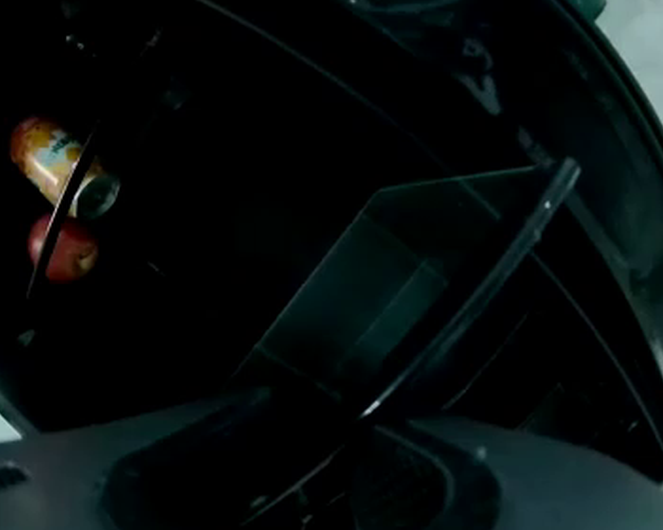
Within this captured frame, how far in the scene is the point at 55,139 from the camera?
0.163 metres

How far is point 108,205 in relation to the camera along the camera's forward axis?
0.219m

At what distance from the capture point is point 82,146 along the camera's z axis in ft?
0.587

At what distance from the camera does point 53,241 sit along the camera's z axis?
0.165 m

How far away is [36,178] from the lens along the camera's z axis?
162 mm
